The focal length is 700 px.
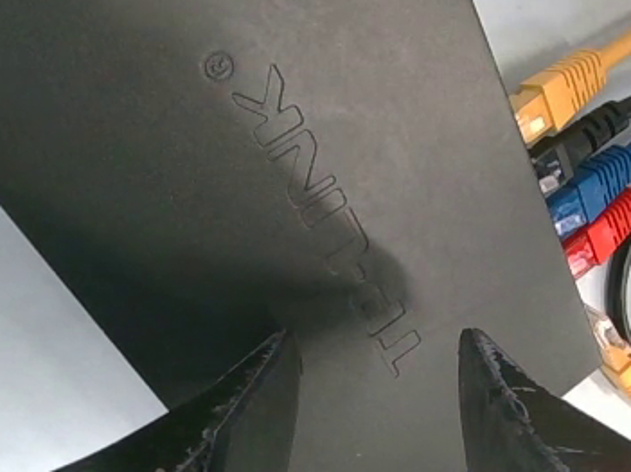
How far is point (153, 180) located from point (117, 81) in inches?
0.72

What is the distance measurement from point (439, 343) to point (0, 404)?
100mm

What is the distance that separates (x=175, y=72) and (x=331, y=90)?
30 millimetres

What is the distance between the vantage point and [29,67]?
121 mm

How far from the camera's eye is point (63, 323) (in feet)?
0.52

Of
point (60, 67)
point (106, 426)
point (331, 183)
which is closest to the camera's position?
point (60, 67)

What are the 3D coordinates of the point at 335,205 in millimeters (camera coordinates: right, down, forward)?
(4, -6, 147)

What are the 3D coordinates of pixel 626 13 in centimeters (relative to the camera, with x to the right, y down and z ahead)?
(8.6, -6.2, 18.9)

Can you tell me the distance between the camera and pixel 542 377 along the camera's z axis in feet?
0.60

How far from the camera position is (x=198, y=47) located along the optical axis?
12.9 cm

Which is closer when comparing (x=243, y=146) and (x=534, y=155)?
(x=243, y=146)

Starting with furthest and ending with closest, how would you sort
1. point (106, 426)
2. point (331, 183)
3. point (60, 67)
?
1. point (106, 426)
2. point (331, 183)
3. point (60, 67)

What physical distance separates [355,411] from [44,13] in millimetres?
104

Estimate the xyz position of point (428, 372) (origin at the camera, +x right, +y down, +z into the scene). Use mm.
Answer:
(28, 33, 168)

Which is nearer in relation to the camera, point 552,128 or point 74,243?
point 74,243

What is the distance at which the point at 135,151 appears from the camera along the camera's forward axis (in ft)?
0.43

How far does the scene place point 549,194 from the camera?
176mm

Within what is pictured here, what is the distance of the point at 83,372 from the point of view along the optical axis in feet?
0.54

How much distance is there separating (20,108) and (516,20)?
0.394 ft

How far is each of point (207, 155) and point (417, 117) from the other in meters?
0.04

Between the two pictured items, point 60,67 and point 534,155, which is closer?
point 60,67

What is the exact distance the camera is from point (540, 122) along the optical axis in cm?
16.9

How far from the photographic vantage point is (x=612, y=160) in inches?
7.32
